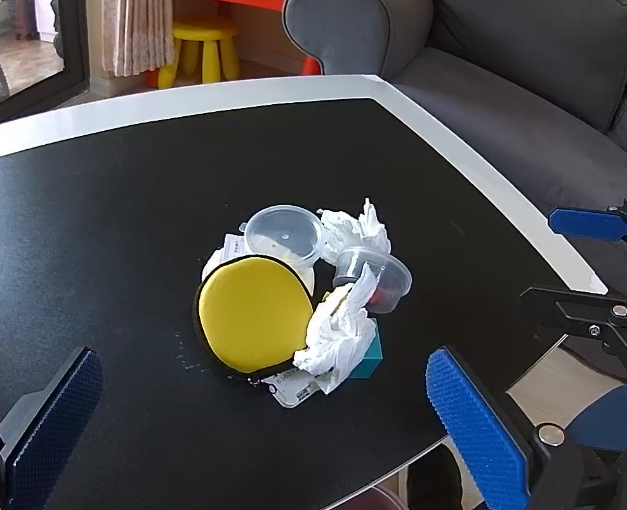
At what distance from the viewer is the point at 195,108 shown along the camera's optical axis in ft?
1.54

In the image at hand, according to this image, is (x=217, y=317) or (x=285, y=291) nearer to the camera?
(x=217, y=317)

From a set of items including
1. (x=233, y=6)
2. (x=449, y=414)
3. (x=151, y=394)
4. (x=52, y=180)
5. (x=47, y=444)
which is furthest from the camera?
(x=233, y=6)

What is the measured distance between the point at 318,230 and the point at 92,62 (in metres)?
1.45

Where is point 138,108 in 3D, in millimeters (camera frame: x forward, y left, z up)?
(450, 226, 194)

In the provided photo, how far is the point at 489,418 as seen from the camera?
0.08 meters

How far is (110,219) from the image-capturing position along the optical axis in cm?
31.4

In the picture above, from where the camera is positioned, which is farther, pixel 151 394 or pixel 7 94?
pixel 7 94

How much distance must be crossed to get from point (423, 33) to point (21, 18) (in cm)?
226.1

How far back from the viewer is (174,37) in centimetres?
120.0

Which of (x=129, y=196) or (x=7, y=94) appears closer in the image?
(x=129, y=196)

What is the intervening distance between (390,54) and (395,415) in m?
0.66

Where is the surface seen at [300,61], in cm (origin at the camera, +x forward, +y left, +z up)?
(153.5, 3.8, 82.8)

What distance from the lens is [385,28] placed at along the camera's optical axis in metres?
0.62

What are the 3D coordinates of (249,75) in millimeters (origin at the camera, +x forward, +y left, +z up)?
(1534, 259, 772)

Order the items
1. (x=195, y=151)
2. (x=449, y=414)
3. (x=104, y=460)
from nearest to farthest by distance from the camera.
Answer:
(x=449, y=414)
(x=104, y=460)
(x=195, y=151)

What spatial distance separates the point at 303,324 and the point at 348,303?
0.107 feet

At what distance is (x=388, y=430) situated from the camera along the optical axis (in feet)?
0.79

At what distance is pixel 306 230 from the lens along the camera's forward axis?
293 millimetres

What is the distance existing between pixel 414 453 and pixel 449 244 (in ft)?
0.71

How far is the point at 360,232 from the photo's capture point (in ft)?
1.00

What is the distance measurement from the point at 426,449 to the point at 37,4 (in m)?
2.54

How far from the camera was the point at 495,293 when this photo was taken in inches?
13.60
